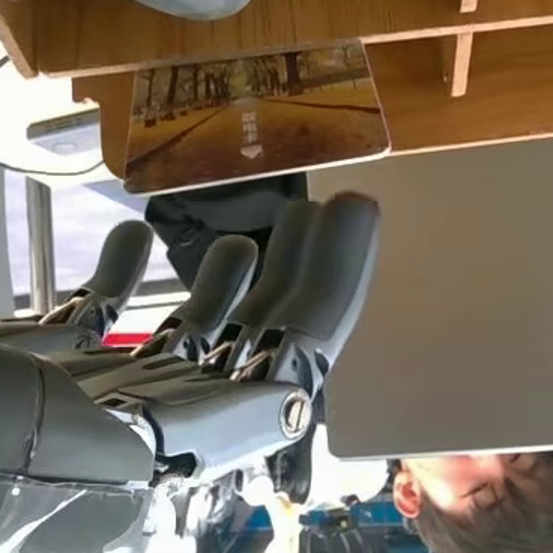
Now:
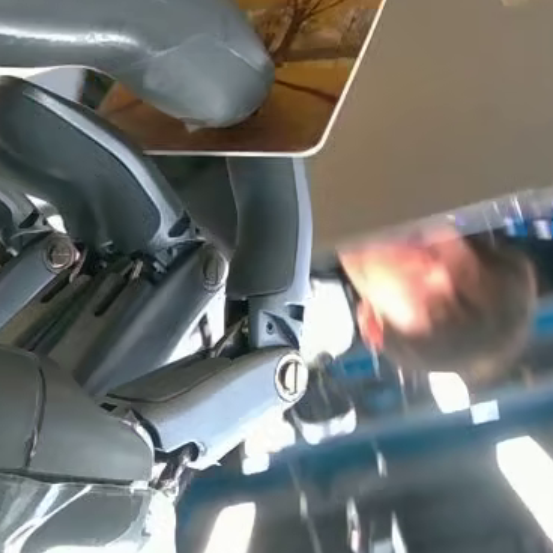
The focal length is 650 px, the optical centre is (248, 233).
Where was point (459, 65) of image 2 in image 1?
[549, 265]
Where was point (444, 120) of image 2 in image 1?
[525, 324]
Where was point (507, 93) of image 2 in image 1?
out of view
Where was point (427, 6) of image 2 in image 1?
[520, 196]
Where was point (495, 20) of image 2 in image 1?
out of view
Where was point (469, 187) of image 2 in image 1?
[547, 405]
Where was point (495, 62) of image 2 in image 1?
out of view
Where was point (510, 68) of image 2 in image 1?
out of view
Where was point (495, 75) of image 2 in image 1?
out of view
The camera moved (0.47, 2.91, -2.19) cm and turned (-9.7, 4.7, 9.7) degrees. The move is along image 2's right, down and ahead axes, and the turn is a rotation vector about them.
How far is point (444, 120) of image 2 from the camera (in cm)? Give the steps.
Match in image 1: (525, 324)
Lens distortion: small
Corrected for the turn = (525, 324) rotated by (9.7, -4.7, -9.7) degrees = (465, 171)
Disparity in y = 171 - 120 = 51 px
Pixels from centre = 171 - 233 = -62 px
Depth = (focal length * move down - pixels from centre * move ahead) / disparity = (650 * 2.91 - (-62) * (-2.19)) / 51 = (1891.5 - 135.78) / 51 = 1755.72 / 51 = 34.4 cm
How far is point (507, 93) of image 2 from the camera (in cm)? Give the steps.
Match in image 1: out of view, so can't triangulate
Depth ≈ 33.8 cm
